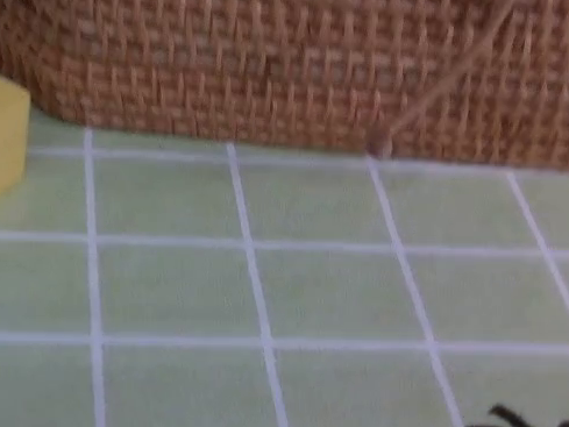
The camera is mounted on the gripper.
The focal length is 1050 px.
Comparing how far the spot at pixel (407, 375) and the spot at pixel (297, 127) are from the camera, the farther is the spot at pixel (297, 127).
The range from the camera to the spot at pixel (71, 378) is 27.0 centimetres.
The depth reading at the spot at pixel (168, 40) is 32.0 centimetres.
